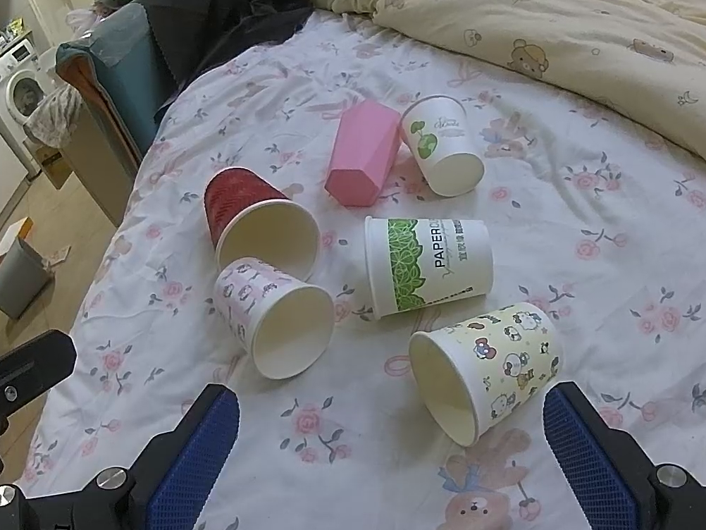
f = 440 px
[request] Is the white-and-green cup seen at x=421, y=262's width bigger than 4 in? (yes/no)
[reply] No
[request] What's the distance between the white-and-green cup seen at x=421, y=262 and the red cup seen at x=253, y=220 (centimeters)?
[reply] Somewhere around 12.6 cm.
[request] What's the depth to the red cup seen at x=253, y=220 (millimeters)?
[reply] The red cup seen at x=253, y=220 sits about 303 mm away.
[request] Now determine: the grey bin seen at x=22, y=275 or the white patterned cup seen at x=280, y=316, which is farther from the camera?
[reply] The grey bin is deeper.
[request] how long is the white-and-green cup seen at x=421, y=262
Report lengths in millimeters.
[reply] close to 82 mm
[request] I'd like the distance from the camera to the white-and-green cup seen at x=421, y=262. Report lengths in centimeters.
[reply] Roughly 27.8 cm from the viewpoint.
